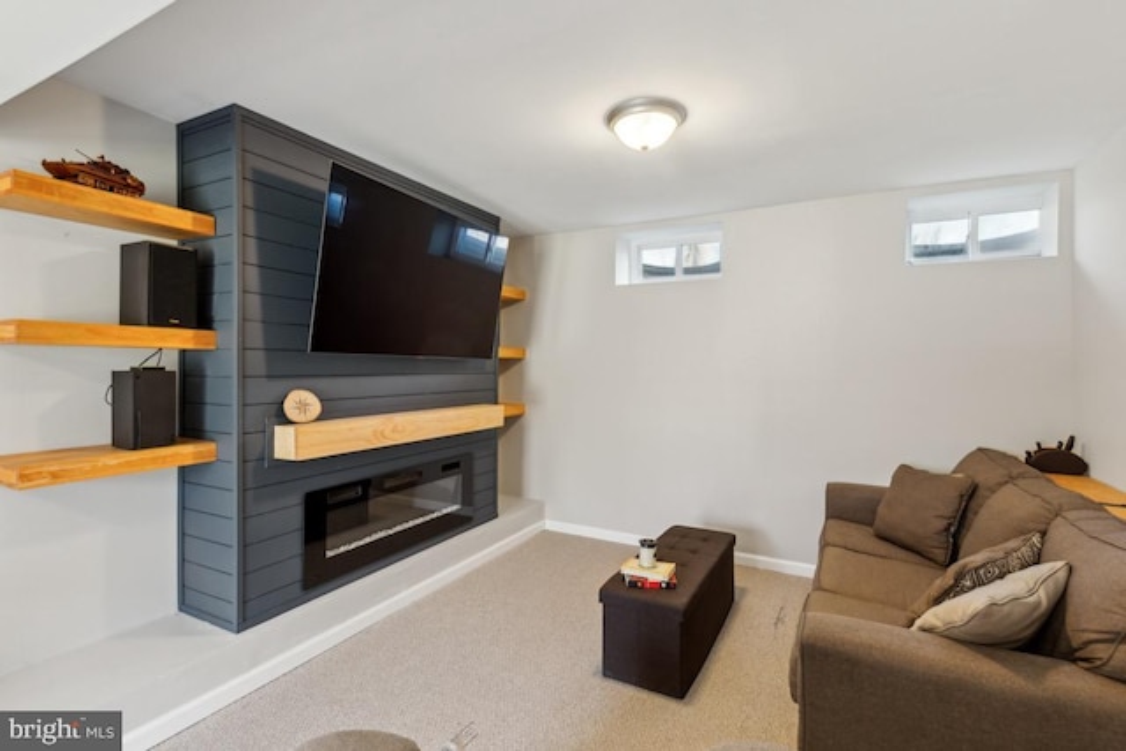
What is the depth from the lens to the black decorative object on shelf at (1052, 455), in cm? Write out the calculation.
Edge pixels: (1023, 459), (1088, 464)
True size across the view ≈ 34.0 cm
Apparent size = sqrt((1088 - 1023)^2 + (464 - 459)^2) = 65 px
Focal length ≈ 540 px
Depth = focal length * true size / apparent size = 540 * 34.0 / 65 = 282.5 cm
